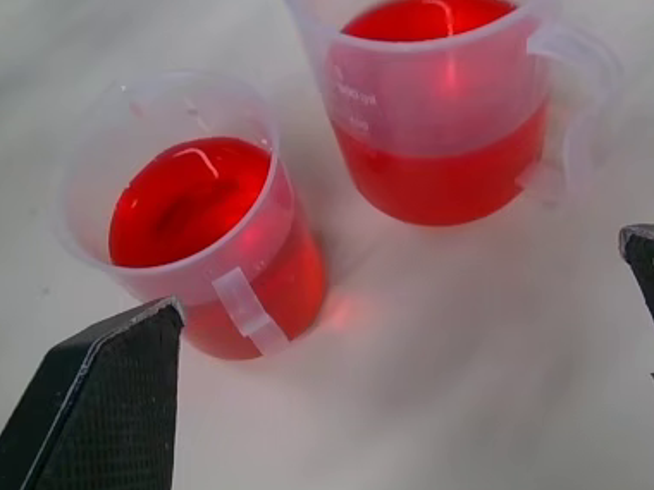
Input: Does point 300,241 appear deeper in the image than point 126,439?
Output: Yes.
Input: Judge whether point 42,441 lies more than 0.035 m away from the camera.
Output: Yes.
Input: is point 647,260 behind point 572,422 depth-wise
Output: No.
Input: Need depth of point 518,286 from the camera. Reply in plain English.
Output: That's 0.245 m.
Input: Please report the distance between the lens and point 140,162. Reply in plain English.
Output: 0.247 m from the camera.
